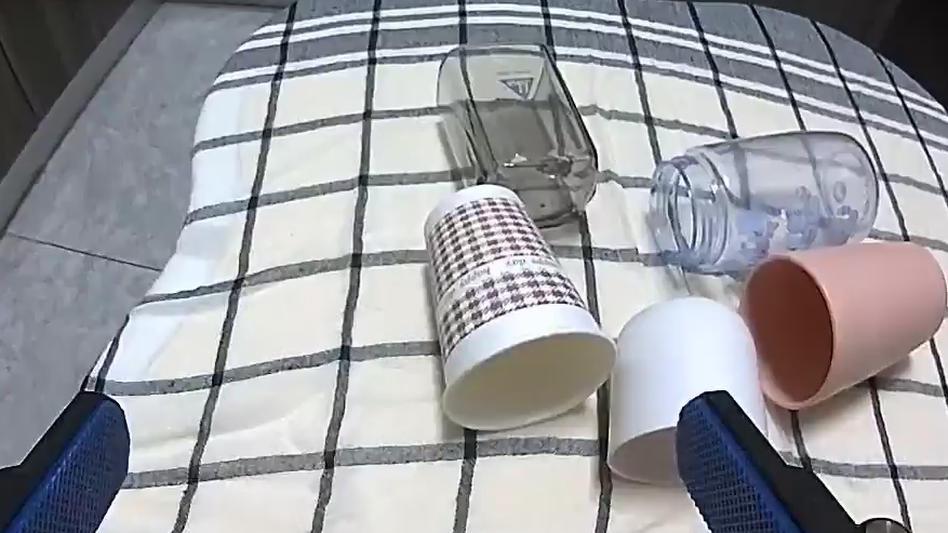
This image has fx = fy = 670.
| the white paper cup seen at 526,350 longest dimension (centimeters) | 10.4 |
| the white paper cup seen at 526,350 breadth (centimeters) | 5.8 |
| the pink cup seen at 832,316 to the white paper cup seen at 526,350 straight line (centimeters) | 13.5 |
